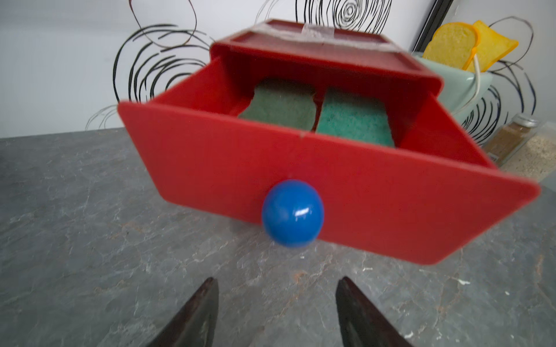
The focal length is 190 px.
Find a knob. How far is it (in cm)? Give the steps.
Pixel: (293, 213)
Edges: (262, 206), (323, 220)
Size in the image = sqrt((323 - 262)^2 + (220 - 206)^2) = 63 px
True size ≈ 3.0 cm
Distance from the camera = focal length * true size / size in the image = 190 * 3.0 / 63 = 9.0 cm
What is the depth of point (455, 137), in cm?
11.6
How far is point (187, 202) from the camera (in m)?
0.13
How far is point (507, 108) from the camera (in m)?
0.52
